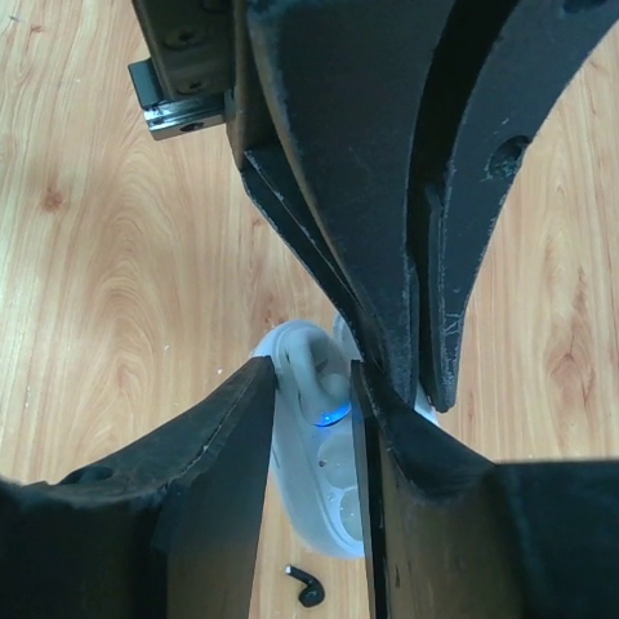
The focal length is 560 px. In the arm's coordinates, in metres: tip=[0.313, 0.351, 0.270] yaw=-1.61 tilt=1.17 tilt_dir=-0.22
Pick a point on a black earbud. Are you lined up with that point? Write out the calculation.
Black earbud: pixel (310, 596)
Spot straight below the gripper: (315, 373)
Gap right in the picture ~ 0.091 m
Gap up in the picture ~ -0.116 m
Picture right, in the arm's axes = (cos(yaw), sin(yaw)) = (cos(-1.61), sin(-1.61)) = (-0.039, -0.999)
Picture up, in the arm's axes = (-sin(yaw), cos(yaw)) = (0.999, -0.039)
Move = gap right * picture right + gap up * picture up = 0.091 * (-0.039, -0.999) + (-0.116) * (0.999, -0.039) = (-0.119, -0.086) m
Goal = tip + move = (0.313, 0.351) + (-0.119, -0.086) = (0.194, 0.265) m
Distance to move = sqrt((-0.119)**2 + (-0.086)**2) = 0.147 m
Lined up (within 0.02 m)? 0.147 >= 0.02, so no
